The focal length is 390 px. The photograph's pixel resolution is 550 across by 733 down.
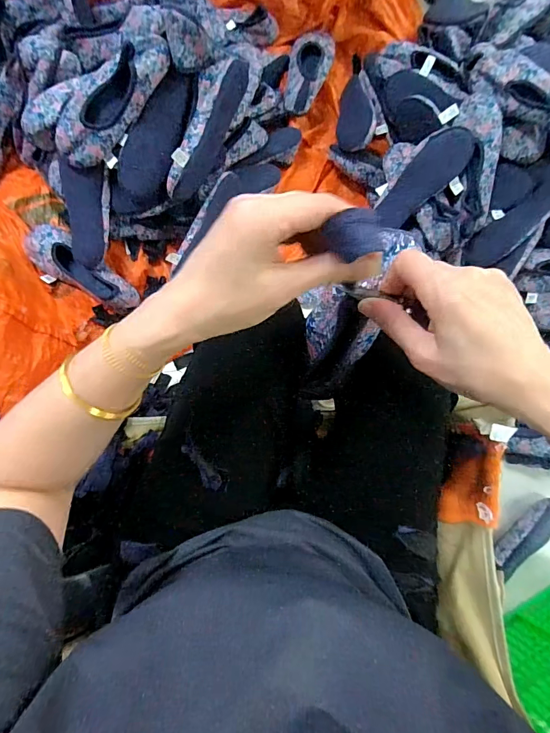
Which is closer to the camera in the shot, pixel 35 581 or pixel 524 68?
pixel 35 581

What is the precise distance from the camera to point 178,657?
0.733 ft

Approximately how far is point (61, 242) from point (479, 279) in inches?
32.03

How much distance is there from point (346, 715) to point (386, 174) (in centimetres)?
93.4

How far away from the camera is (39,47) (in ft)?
2.389

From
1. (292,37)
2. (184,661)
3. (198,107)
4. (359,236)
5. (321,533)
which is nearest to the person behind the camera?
(359,236)

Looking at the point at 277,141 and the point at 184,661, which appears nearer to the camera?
the point at 184,661

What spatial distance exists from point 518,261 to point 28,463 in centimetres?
91.0

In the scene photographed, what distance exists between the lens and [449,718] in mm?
218

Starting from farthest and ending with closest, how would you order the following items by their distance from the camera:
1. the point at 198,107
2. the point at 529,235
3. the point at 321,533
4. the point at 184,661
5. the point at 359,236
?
the point at 529,235 → the point at 198,107 → the point at 321,533 → the point at 184,661 → the point at 359,236

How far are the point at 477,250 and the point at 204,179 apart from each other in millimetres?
599

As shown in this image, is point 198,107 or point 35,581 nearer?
point 35,581

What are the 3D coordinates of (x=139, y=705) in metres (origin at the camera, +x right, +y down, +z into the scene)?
(-0.067, 0.168, 0.194)

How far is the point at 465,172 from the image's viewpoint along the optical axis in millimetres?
819

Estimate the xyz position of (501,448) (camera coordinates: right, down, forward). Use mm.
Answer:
(273, 99, 473)

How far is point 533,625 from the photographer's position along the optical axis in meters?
0.794

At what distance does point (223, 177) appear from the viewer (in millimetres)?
758

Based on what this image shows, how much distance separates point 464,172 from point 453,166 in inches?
1.03

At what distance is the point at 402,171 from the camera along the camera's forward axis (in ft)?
2.734

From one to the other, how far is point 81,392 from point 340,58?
117.9 centimetres

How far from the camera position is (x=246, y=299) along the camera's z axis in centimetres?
22.1

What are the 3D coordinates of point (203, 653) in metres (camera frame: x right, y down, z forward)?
(-0.042, 0.167, 0.229)

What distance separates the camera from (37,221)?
0.848 meters
